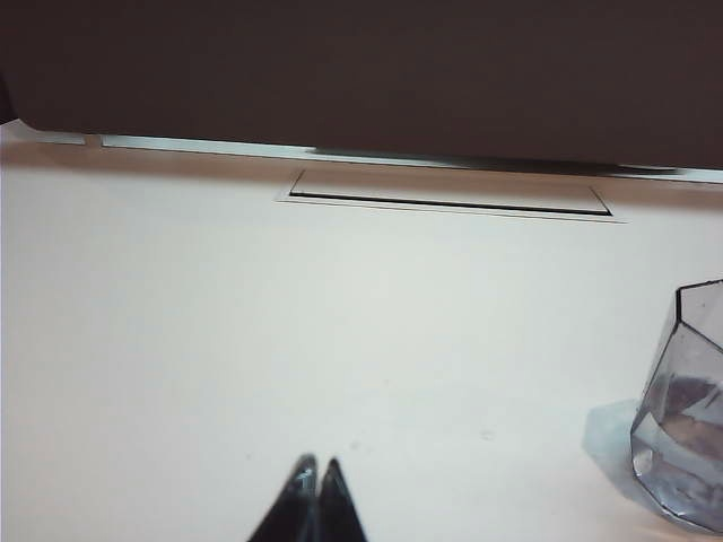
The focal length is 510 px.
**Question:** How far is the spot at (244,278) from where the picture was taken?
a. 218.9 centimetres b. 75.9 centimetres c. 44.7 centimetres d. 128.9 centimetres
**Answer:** c. 44.7 centimetres

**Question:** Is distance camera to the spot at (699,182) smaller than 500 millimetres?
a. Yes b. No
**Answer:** b. No

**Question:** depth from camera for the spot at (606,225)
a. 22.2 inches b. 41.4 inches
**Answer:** a. 22.2 inches

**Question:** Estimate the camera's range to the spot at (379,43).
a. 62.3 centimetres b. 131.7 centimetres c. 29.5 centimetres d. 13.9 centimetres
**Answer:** a. 62.3 centimetres

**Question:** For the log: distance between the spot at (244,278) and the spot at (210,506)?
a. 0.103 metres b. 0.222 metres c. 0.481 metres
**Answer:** b. 0.222 metres

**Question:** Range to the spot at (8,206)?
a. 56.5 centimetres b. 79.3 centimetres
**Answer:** a. 56.5 centimetres

